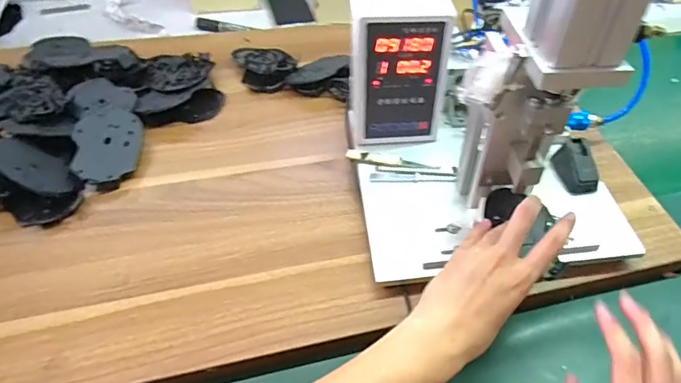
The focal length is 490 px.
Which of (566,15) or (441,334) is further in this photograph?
(441,334)

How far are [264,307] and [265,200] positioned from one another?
0.145 m

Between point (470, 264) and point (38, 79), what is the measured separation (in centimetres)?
67.4

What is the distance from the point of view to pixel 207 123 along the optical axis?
70.6cm

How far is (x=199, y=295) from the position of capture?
1.716 ft

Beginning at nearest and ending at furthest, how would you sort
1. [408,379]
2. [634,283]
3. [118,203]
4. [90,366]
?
[408,379] < [90,366] < [634,283] < [118,203]

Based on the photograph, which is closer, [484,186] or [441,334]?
[441,334]

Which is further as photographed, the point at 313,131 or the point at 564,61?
the point at 313,131

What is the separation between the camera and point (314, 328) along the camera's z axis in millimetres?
495

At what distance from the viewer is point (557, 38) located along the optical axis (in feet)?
1.068

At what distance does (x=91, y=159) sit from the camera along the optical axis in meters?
0.620

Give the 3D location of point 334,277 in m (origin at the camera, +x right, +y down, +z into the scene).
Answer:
(-0.005, 0.093, 0.534)

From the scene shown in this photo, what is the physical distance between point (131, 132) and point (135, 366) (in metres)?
0.307

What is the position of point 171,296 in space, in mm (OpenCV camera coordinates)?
(-171, 108, 525)

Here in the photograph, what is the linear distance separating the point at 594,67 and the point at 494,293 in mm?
190

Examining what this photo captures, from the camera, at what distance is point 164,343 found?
0.490 metres

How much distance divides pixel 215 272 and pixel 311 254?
10.2cm

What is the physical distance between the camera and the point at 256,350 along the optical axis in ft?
1.593

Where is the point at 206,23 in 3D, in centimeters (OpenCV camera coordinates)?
(-23.8, -30.4, 91.5)

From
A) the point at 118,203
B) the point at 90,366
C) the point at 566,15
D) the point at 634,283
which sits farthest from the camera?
the point at 118,203

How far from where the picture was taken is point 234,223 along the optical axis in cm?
58.3

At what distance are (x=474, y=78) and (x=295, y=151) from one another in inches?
13.56

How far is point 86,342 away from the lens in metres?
0.492
